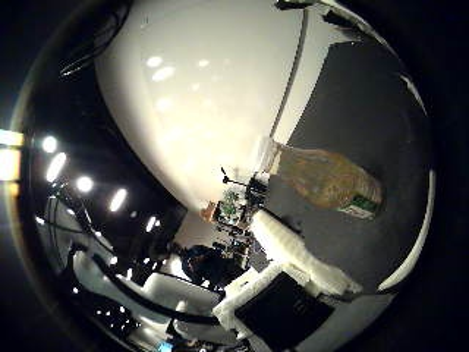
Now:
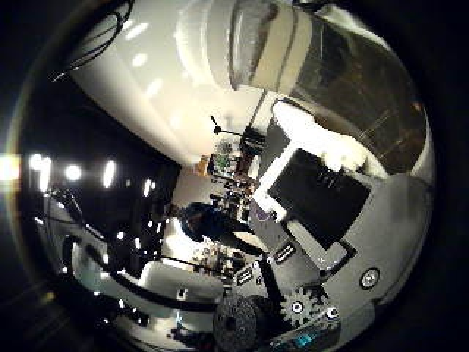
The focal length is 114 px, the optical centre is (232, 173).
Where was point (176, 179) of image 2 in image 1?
[181, 222]
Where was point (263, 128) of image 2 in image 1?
[265, 179]
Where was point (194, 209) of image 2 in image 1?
[197, 250]
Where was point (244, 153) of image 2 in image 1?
[249, 201]
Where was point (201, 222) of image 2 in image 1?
[203, 263]
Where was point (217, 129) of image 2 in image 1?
[226, 179]
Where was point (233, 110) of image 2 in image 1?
[241, 163]
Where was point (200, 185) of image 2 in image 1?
[204, 232]
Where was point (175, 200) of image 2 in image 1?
[176, 242]
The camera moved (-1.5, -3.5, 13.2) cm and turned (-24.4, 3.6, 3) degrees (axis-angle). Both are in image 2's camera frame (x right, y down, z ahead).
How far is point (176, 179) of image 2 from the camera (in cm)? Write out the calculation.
In image 1: (181, 222)
Lens distortion: too large to triangulate
Estimated depth ≈ 541.9 cm
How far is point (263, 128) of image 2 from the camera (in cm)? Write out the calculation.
In image 1: (265, 179)
Lens distortion: small
Corrected for the turn = (265, 179) rotated by (24.4, -3.6, -3) degrees = (258, 127)
Shift in x = 258 − 263 = -5 px, too small to triangulate
Estimated depth ≈ 114.3 cm
